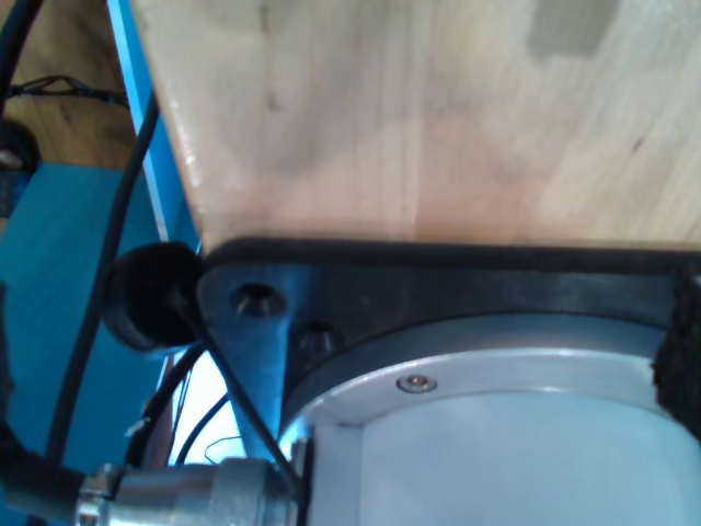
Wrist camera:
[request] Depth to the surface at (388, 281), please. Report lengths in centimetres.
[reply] 13.1 cm
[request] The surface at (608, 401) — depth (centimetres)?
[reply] 13.8 cm
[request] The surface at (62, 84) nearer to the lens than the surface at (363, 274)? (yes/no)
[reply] no
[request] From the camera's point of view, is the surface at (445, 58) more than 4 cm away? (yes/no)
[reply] yes
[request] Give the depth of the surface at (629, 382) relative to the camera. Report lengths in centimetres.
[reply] 13.7 cm
